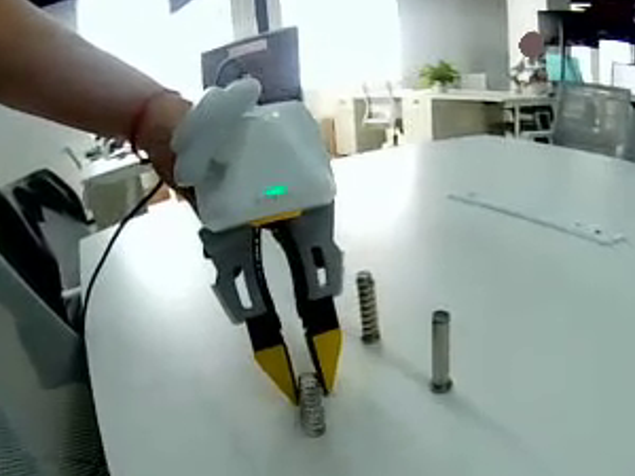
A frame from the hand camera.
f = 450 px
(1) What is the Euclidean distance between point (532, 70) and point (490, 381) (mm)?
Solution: The 3D distance between point (532, 70) and point (490, 381) comes to 4566 mm.
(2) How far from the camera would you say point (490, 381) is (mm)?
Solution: The range from the camera to point (490, 381) is 285 mm.
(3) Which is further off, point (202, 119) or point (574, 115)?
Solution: Between point (574, 115) and point (202, 119), the one that lies farther from the camera is point (574, 115).
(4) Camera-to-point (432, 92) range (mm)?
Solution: In this image, the depth of point (432, 92) is roughly 4188 mm.
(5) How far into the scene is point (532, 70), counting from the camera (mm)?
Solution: The depth at point (532, 70) is 3963 mm.
